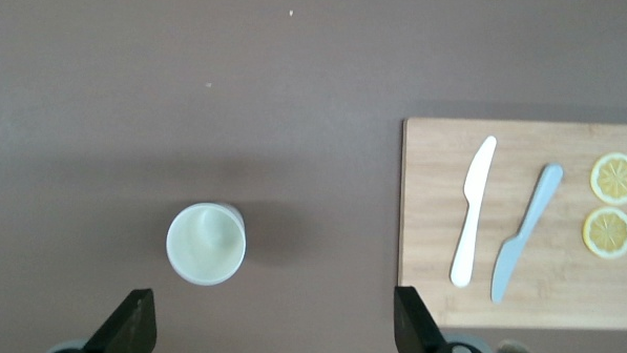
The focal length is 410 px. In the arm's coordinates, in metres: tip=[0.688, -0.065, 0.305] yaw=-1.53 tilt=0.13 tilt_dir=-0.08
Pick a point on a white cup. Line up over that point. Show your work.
White cup: at (206, 244)
Going straight down, the gripper lands at: (284, 201)
Error right in the image ≈ -0.089 m
Error up in the image ≈ -0.047 m
Image right, in the arm's axes = (cos(yaw), sin(yaw)) = (cos(-1.53), sin(-1.53)) = (0.041, -0.999)
Image up, in the arm's axes = (-sin(yaw), cos(yaw)) = (0.999, 0.041)
Move = error right * image right + error up * image up = -0.089 * (0.041, -0.999) + (-0.047) * (0.999, 0.041) = (-0.051, 0.087) m
Goal = tip + move = (0.688, -0.065) + (-0.051, 0.087) = (0.637, 0.022) m
Length of the move = sqrt((-0.051)^2 + 0.087^2) = 0.101 m
Lined up before the move (within 0.02 m)? 0.101 >= 0.02, so no
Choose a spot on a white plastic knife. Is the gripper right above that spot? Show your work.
White plastic knife: at (477, 175)
Going straight down, the gripper lands at: (284, 201)
Error right in the image ≈ 0.219 m
Error up in the image ≈ 0.027 m
Image right, in the arm's axes = (cos(yaw), sin(yaw)) = (cos(-1.53), sin(-1.53)) = (0.041, -0.999)
Image up, in the arm's axes = (-sin(yaw), cos(yaw)) = (0.999, 0.041)
Move = error right * image right + error up * image up = 0.219 * (0.041, -0.999) + 0.027 * (0.999, 0.041) = (0.036, -0.218) m
Goal = tip + move = (0.688, -0.065) + (0.036, -0.218) = (0.724, -0.283) m
Length of the move = sqrt(0.036^2 + (-0.218)^2) = 0.221 m
Lined up (within 0.02 m)? 0.221 >= 0.02, so no
